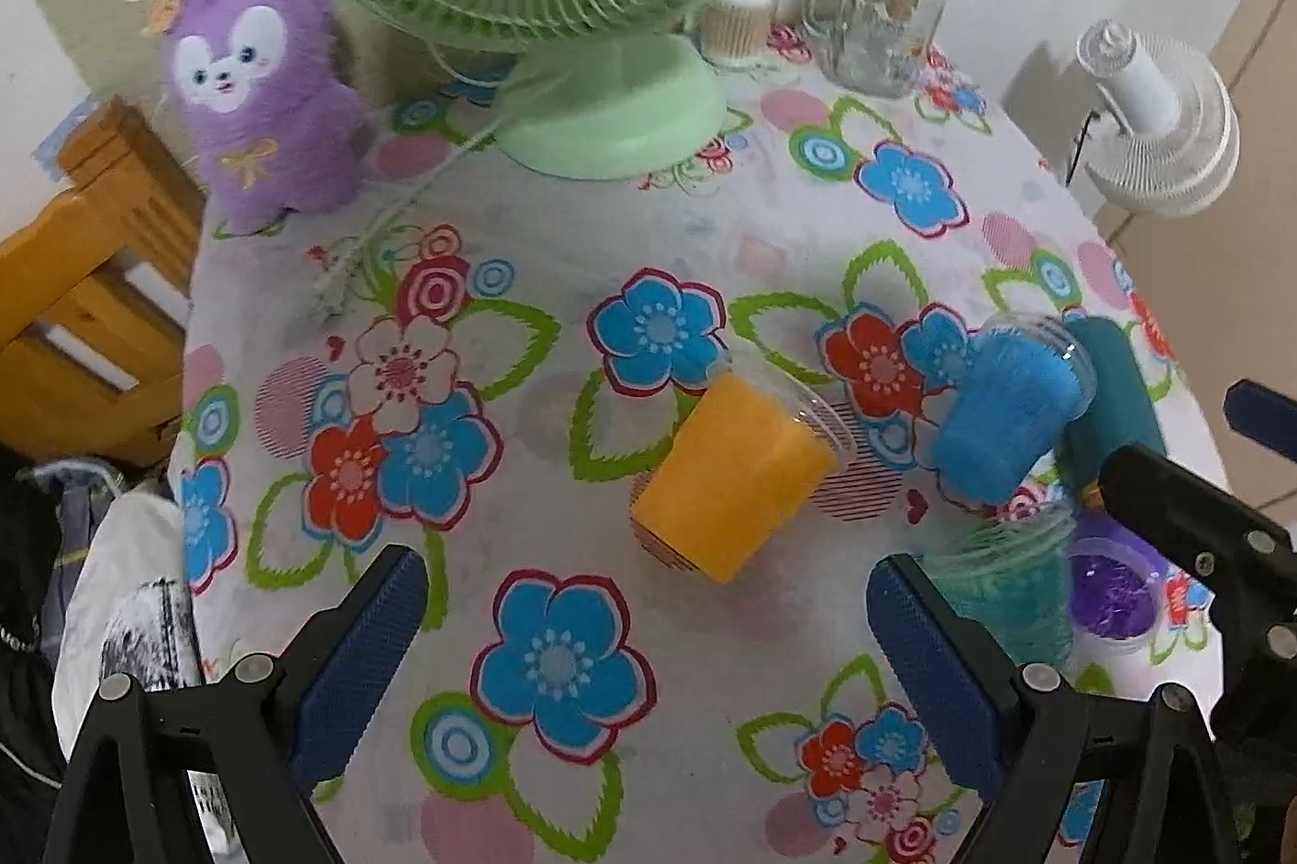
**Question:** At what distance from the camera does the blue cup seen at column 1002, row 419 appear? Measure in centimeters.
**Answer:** 23

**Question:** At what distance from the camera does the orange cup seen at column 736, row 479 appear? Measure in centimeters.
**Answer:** 22

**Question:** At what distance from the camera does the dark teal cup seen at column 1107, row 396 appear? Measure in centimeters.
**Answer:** 24

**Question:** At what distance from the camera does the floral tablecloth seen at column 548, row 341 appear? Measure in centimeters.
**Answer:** 31

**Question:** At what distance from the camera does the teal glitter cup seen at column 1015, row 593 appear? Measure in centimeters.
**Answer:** 19

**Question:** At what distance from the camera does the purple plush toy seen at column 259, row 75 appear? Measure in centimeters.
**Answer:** 25

